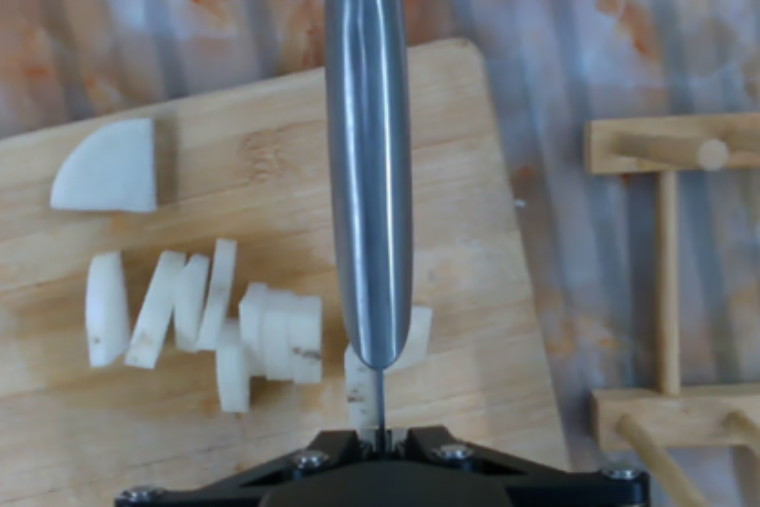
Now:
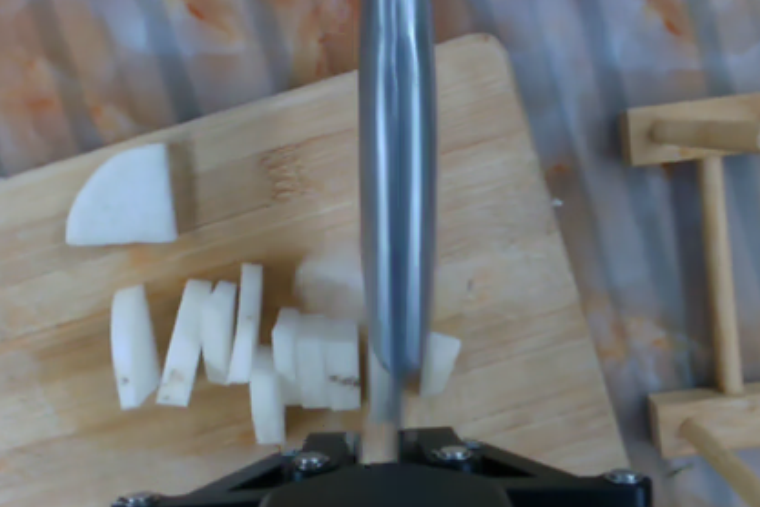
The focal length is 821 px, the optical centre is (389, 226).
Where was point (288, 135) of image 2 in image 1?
[271, 120]
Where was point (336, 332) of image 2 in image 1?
[301, 309]
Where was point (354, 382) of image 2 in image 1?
[315, 355]
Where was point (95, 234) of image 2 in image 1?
[78, 199]
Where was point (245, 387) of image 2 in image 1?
[211, 355]
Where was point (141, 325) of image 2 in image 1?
[115, 290]
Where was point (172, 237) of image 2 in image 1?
[151, 208]
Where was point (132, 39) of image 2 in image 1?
[130, 17]
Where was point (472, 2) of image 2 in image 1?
[455, 9]
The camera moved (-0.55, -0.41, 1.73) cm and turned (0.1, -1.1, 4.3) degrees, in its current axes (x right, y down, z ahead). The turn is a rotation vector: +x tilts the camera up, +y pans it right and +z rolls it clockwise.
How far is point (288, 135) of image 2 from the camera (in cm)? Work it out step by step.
Match in image 1: (271, 120)
Lens distortion: small
With the camera's turn undone = (271, 120) rotated by (-0.1, 1.1, -4.3) degrees = (280, 130)
Parallax in x = 280 − 288 = -8 px, too small to triangulate
Estimated depth ≈ 30.5 cm
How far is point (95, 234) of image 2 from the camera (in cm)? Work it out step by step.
Match in image 1: (78, 199)
Lens distortion: small
With the camera's turn undone = (78, 199) rotated by (-0.1, 1.1, -4.3) degrees = (95, 223)
Parallax in y = 223 − 234 = -11 px
Pixels from centre = 223 − 226 = -3 px
Depth = (focal length × move down − pixels from centre × move ahead) / parallax = (821 × (-0.41) − (-3) × 1.73) / (-11) = (-336.61 − (-5.19)) / (-11) = -331.42 / (-11) = 30.1 cm
